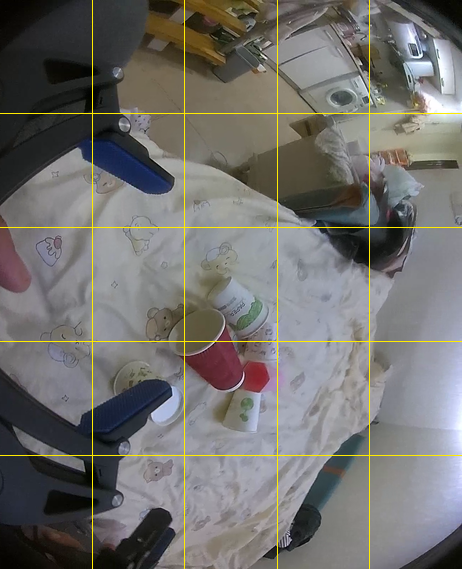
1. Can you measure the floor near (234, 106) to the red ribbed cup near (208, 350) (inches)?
57.0 inches
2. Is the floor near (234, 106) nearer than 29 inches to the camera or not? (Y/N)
N
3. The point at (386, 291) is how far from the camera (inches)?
43.0 inches
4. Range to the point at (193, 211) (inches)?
11.1 inches
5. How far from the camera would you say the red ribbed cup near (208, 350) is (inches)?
10.6 inches
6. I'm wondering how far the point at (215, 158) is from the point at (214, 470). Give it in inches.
49.2 inches
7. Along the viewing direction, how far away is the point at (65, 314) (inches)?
7.1 inches
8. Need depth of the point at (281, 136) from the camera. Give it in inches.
55.0 inches
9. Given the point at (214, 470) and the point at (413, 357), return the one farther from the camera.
the point at (413, 357)
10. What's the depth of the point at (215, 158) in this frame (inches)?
39.3 inches
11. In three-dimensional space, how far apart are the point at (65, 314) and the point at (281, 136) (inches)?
70.6 inches
